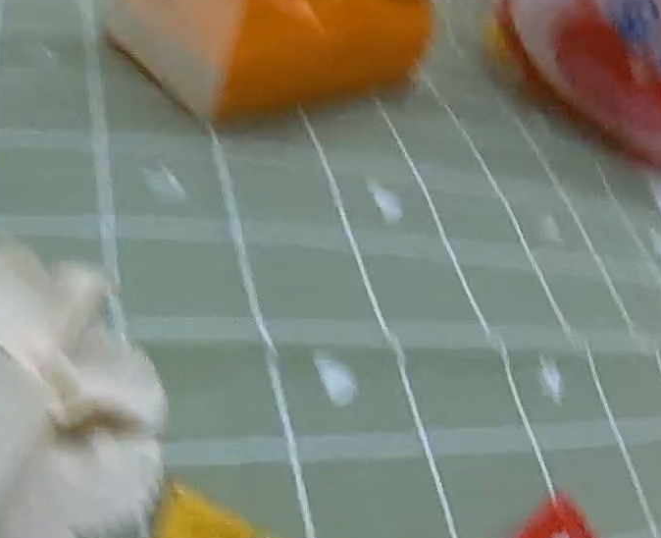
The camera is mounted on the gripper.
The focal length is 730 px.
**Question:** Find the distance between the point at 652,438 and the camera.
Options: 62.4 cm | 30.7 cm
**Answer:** 30.7 cm

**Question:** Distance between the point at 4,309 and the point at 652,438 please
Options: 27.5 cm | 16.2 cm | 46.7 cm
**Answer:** 27.5 cm

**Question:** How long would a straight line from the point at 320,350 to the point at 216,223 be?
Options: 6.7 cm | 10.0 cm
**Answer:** 6.7 cm

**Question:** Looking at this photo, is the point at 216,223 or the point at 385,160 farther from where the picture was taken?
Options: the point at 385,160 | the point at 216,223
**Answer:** the point at 385,160

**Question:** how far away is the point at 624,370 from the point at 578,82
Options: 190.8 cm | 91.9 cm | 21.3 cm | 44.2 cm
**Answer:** 21.3 cm

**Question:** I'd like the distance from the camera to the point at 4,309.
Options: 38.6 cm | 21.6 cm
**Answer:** 21.6 cm

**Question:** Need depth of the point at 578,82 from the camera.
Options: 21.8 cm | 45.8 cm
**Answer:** 45.8 cm

